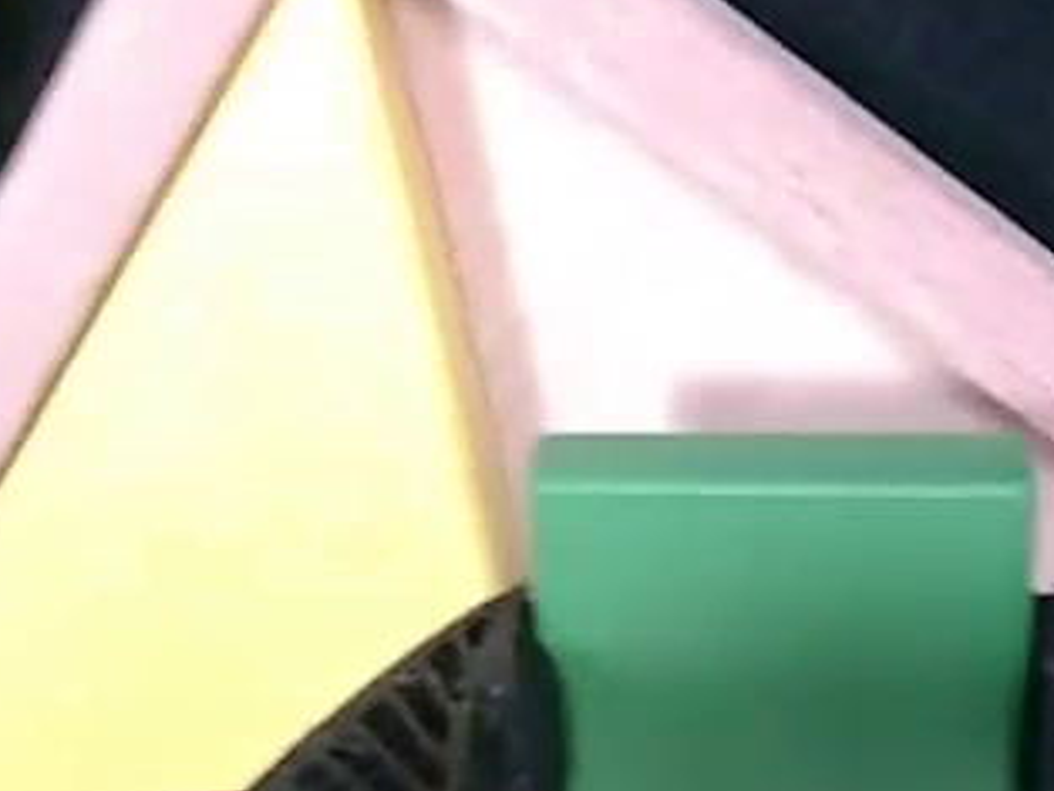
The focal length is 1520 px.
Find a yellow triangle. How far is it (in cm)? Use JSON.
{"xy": [240, 509], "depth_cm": 12.9}
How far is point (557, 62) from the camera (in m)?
0.114
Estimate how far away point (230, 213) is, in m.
0.118
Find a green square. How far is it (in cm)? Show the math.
Location: (779, 617)
Opposite edges: (553, 659), (1028, 659)
Span in the image = 1028 - 553 = 475 px
Physical span ≈ 3.6 cm
Depth = focal length * physical span / span in the image = 1520 * 3.6 / 475 = 11.5 cm
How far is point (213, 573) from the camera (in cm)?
13.1
